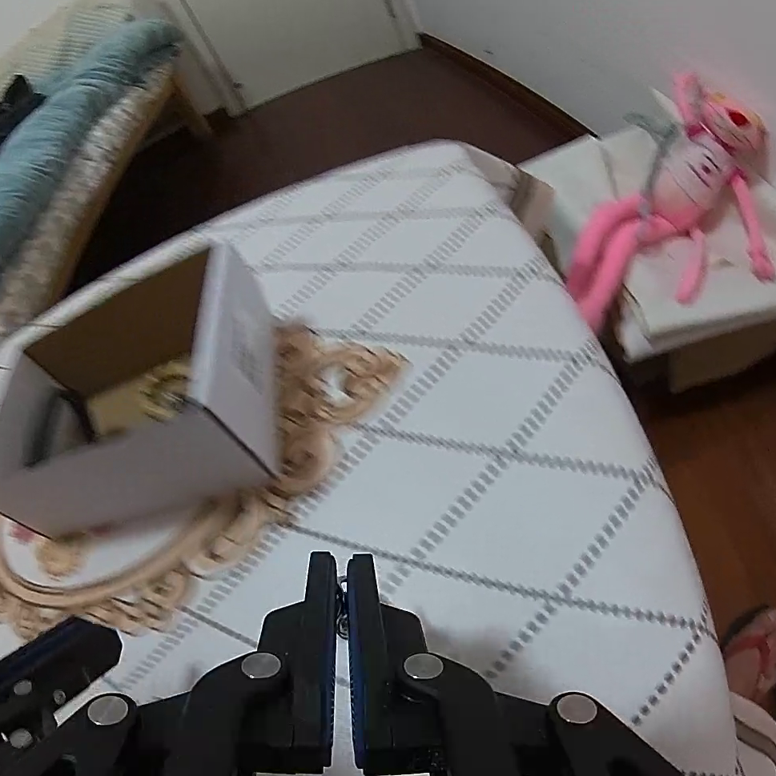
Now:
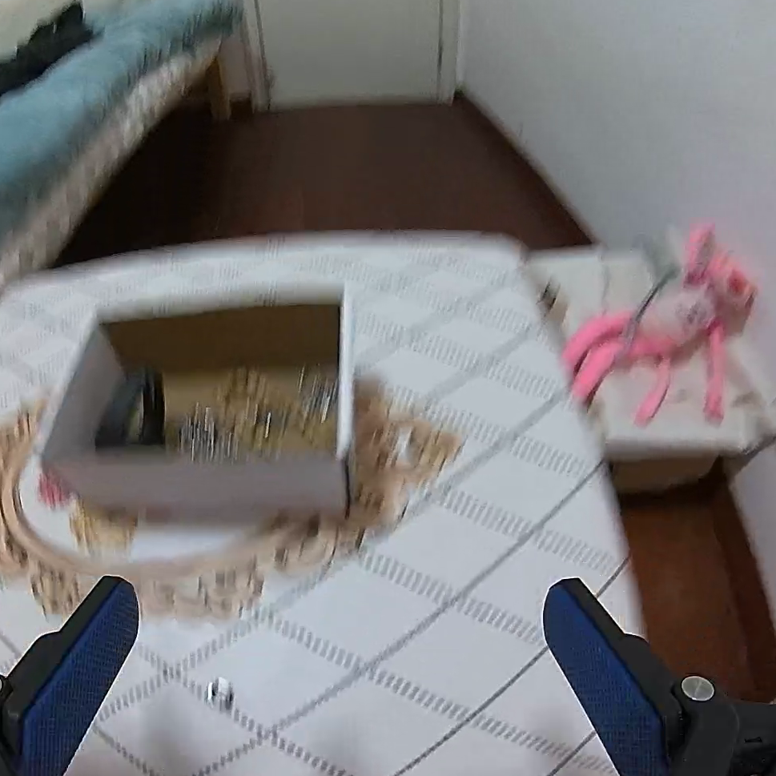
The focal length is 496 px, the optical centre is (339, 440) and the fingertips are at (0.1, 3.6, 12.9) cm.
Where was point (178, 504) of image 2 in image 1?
[118, 511]
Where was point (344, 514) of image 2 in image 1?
[269, 480]
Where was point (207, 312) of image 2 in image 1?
[94, 308]
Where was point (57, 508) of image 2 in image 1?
[28, 545]
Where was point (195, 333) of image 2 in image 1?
[105, 336]
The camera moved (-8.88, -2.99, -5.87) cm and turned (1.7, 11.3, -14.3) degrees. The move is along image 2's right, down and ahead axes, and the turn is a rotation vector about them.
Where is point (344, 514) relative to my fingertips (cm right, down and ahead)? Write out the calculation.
In image 1: (269, 480)
Lens distortion: small
With the camera's turn undone = (269, 480) rotated by (-1.7, -11.3, 14.3) degrees = (155, 465)
Shift in x = 155 - 344 = -189 px
Pixels from centre = 155 - 339 = -184 px
Depth = (focal length × move right - pixels from centre × move ahead) / shift = (496 × (-8.88) - (-184) × (-5.87)) / (-189) = (-4404.48 - 1080.08) / (-189) = -5484.56 / (-189) = 29.0 cm
Right of the camera = (x - centre x) × depth / focal length = (344 - 339) × 29.0 / 496 = 0.3 cm
Down from the camera = (y - centre y) × depth / focal length = (514 - 440) × 29.0 / 496 = 4.3 cm
From the fingertips = (right, down, depth) - fingertips = (0.3, 4.3, 29.0) - (0.1, 3.6, 12.9) = (0.2, 0.7, 16.1) cm
Would the fingertips close on that exact spot? no
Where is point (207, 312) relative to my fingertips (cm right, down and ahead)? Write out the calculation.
In image 1: (94, 308)
Lens distortion: too large to triangulate
Depth by eye ≈ 30.8 cm
Right of the camera ≈ -8.7 cm
Down from the camera ≈ -8.4 cm
From the fingertips = (right, down, depth) - fingertips = (-8.7, -8.4, 30.8) - (0.1, 3.6, 12.9) = (-8.8, -12.0, 17.9) cm
Would the fingertips close on that exact spot? no
